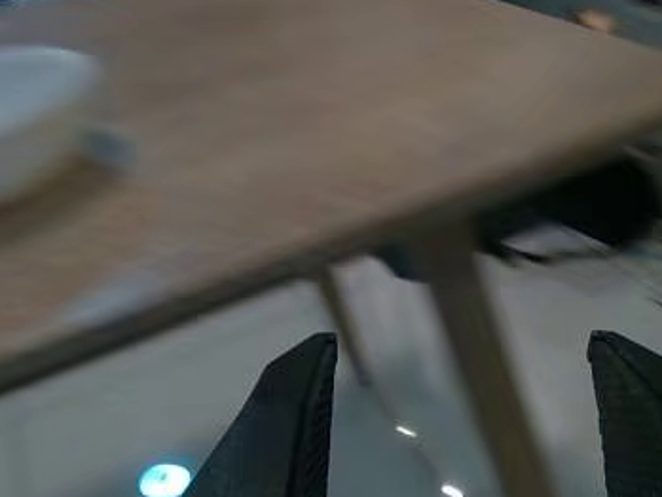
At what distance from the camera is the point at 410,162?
0.432 m

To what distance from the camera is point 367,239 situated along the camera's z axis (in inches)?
15.43

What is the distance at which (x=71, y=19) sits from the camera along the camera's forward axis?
85.7cm

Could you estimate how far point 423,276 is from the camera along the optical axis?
510mm

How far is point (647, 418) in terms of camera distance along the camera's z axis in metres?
0.085

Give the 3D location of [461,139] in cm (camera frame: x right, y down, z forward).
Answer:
(7.6, -6.3, 44.5)

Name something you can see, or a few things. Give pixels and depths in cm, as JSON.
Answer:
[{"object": "leg", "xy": [503, 458], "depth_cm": 61.2}]

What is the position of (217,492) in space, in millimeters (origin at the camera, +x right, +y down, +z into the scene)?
(-11, 24, 76)

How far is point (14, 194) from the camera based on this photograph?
44.7 cm

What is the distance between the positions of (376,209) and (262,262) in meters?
0.065

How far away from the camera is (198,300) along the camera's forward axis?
1.205 feet

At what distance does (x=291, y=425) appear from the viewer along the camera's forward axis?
0.275 feet
